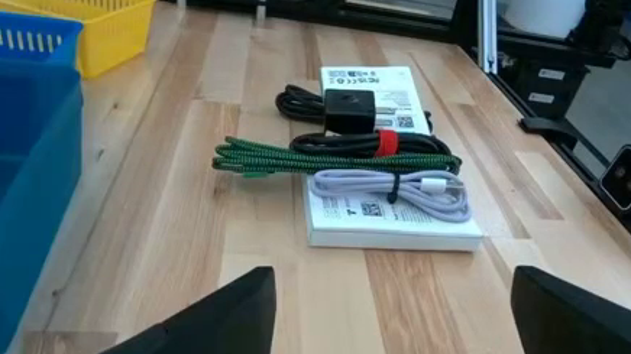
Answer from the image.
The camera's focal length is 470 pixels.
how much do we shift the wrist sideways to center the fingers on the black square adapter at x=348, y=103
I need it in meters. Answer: Left by 0.019 m
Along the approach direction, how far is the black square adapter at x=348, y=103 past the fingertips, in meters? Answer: 0.297 m
